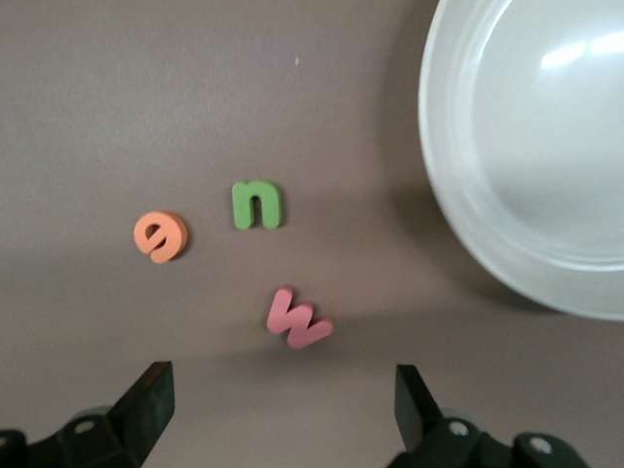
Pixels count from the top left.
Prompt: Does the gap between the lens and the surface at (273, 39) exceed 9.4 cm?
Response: Yes.

